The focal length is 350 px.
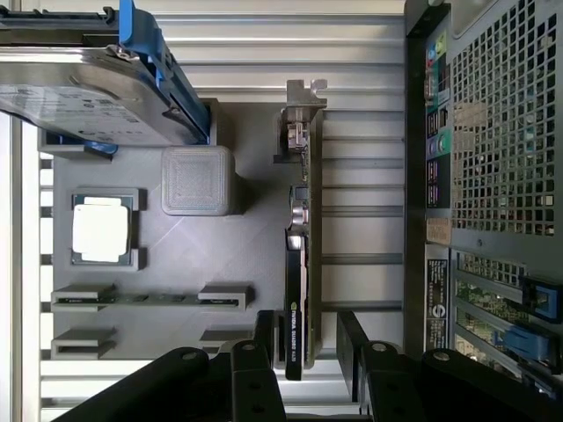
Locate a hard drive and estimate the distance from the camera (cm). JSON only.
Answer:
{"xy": [89, 98], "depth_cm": 17.0}

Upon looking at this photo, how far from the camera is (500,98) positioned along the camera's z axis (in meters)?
0.175

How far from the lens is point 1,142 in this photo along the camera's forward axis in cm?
28.3

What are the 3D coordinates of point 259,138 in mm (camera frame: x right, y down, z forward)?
(-18, -61, 279)

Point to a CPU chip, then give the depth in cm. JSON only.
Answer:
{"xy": [101, 232], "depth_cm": 26.3}

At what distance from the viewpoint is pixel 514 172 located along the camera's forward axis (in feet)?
0.546

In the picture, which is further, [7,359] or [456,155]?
[7,359]

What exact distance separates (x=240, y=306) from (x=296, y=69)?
19.4 cm

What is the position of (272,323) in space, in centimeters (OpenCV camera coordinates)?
(-0.4, 4.3, 13.9)

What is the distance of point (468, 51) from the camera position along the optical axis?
0.671 feet

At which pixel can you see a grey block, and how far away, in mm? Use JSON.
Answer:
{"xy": [198, 180], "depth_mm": 141}

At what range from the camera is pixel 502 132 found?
0.175 meters

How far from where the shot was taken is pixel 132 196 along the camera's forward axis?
0.878ft

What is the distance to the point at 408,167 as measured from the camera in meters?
0.265

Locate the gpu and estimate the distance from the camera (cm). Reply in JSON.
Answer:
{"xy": [299, 265], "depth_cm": 20.6}

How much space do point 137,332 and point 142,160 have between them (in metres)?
0.139

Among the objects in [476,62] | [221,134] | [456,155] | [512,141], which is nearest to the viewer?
[512,141]

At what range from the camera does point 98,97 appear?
16.9 centimetres

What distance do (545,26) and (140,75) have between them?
0.173 meters

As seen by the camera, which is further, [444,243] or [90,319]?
[90,319]

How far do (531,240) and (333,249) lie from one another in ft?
0.493
